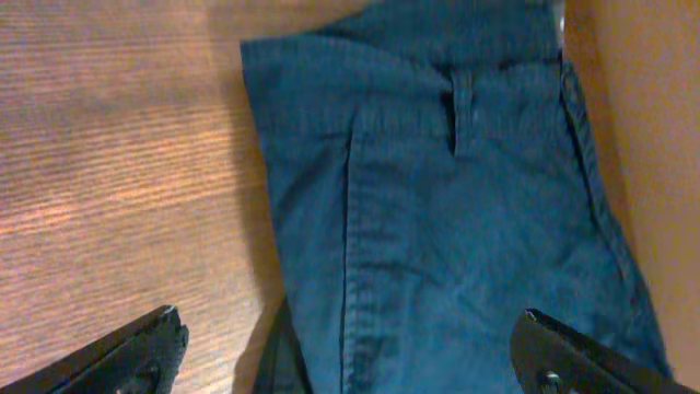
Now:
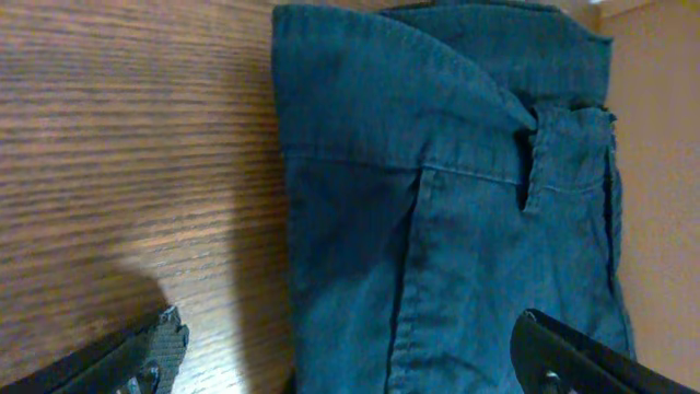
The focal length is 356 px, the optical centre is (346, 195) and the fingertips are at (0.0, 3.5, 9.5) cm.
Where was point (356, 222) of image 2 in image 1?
[309, 171]
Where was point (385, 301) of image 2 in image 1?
[336, 222]
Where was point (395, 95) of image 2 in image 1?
[324, 85]
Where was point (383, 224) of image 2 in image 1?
[328, 172]
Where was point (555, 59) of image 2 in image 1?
[476, 33]
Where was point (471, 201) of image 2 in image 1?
[402, 151]
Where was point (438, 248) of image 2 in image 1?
[373, 185]
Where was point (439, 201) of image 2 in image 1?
[370, 153]
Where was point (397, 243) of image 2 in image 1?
[340, 183]
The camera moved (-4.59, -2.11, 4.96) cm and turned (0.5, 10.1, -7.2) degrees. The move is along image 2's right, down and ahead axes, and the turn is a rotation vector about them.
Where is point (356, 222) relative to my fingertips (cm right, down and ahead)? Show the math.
In image 1: (309, 171)
Lens distortion: small
With the camera's turn undone = (309, 171) rotated by (-0.5, -10.1, 7.2) degrees = (247, 165)
Parallax in x = 247 - 356 = -109 px
Pixels from centre = 247 - 346 = -99 px
Depth = (focal length * move right - pixels from centre * move ahead) / parallax = (356 * (-4.59) - (-99) * 4.96) / (-109) = (-1634.04 - (-491.04)) / (-109) = -1143 / (-109) = 10.5 cm
Right of the camera = (x - centre x) * depth / focal length = (356 - 346) * 10.5 / 356 = 0.3 cm
Down from the camera = (y - centre y) * depth / focal length = (222 - 195) * 10.5 / 356 = 0.8 cm
From the fingertips = (right, down, depth) - fingertips = (0.3, 0.8, 10.5) - (0.0, 3.5, 9.5) = (0.3, -2.7, 1.0) cm
Between the fingers? no
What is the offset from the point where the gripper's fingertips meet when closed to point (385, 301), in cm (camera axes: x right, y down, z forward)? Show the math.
In image 1: (336, 222)
Lens distortion: small
With the camera's turn undone = (336, 222) rotated by (-0.5, -10.1, 7.2) degrees = (269, 220)
Parallax in x = 269 - 385 = -116 px
Pixels from centre = 269 - 346 = -77 px
Depth = (focal length * move right - pixels from centre * move ahead) / parallax = (356 * (-4.59) - (-77) * 4.96) / (-116) = (-1634.04 - (-381.92)) / (-116) = -1252.12 / (-116) = 10.8 cm
Right of the camera = (x - centre x) * depth / focal length = (385 - 346) * 10.8 / 356 = 1.2 cm
Down from the camera = (y - centre y) * depth / focal length = (301 - 195) * 10.8 / 356 = 3.2 cm
From the fingertips = (right, down, depth) - fingertips = (1.2, 3.2, 10.8) - (0.0, 3.5, 9.5) = (1.2, -0.3, 1.3) cm
Between the fingers? maybe
